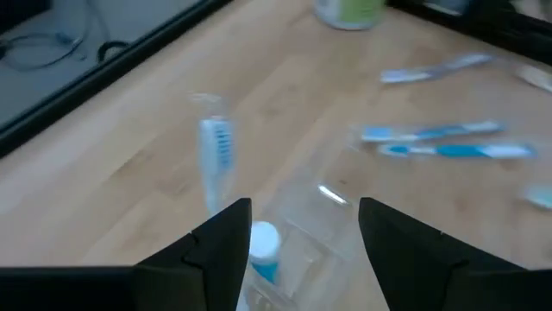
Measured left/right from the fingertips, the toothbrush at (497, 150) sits twenty-four centimetres right.
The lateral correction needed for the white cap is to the left.
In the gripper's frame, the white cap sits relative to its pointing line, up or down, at five centimetres down.
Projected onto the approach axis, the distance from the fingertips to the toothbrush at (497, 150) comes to twenty-one centimetres.
